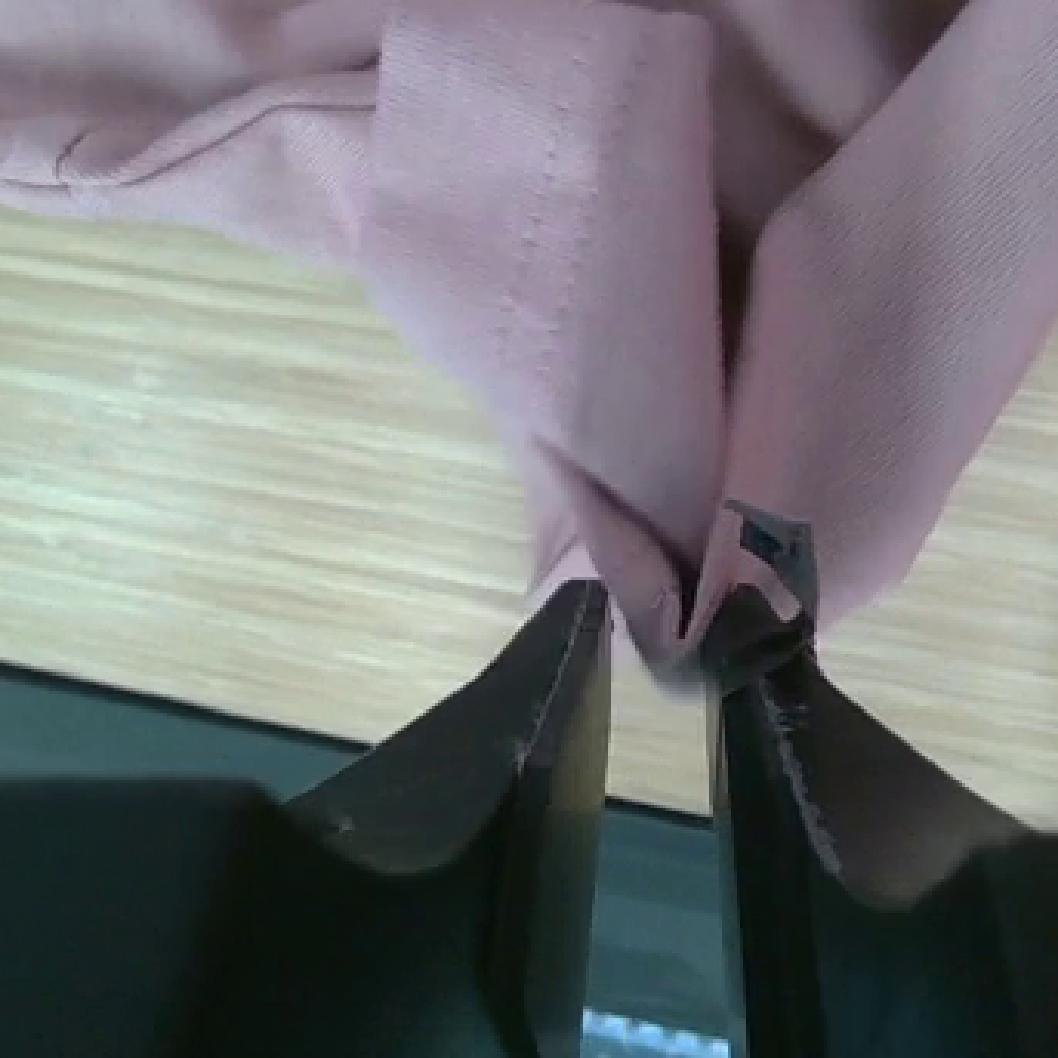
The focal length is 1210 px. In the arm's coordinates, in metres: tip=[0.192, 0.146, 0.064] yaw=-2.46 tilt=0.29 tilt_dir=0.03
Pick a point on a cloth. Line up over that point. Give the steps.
Cloth: pixel (704, 66)
Going straight down, the gripper lands at: (669, 562)
Gap right in the image ≈ -0.004 m
Gap up in the image ≈ 0.050 m
Image right, in the arm's axes = (cos(yaw), sin(yaw)) = (cos(-2.46), sin(-2.46)) = (-0.777, -0.630)
Image up, in the arm's axes = (-sin(yaw), cos(yaw)) = (0.630, -0.777)
Move = gap right * image right + gap up * image up = -0.004 * (-0.777, -0.630) + 0.050 * (0.630, -0.777) = (0.035, -0.036) m
New position = tip + move = (0.192, 0.146) + (0.035, -0.036) = (0.227, 0.110) m
Length of the move = sqrt(0.035^2 + (-0.036)^2) = 0.050 m
Already lined up (within 0.02 m)? 0.050 >= 0.02, so no
